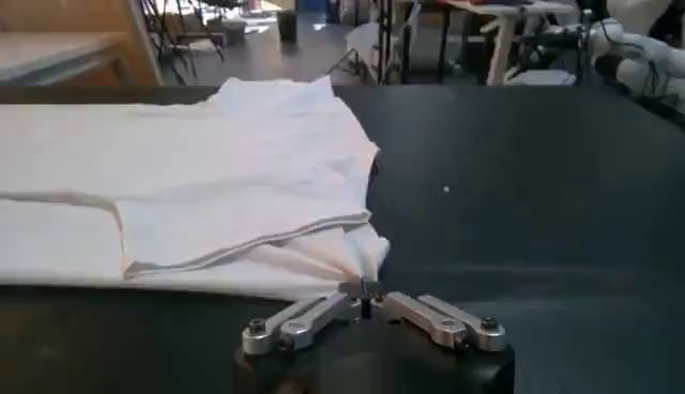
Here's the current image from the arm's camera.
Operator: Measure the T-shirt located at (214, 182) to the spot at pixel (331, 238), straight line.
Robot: The estimated distance from the spot at pixel (331, 238) to the T-shirt located at (214, 182) is 0.145 m.
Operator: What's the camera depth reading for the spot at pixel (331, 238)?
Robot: The camera's distance to the spot at pixel (331, 238) comes out to 0.263 m.
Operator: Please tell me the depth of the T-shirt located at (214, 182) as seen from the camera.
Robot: The T-shirt located at (214, 182) has a depth from the camera of 0.338 m.
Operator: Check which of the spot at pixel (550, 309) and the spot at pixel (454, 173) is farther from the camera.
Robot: Of the spot at pixel (550, 309) and the spot at pixel (454, 173), the camera is farther from the spot at pixel (454, 173).
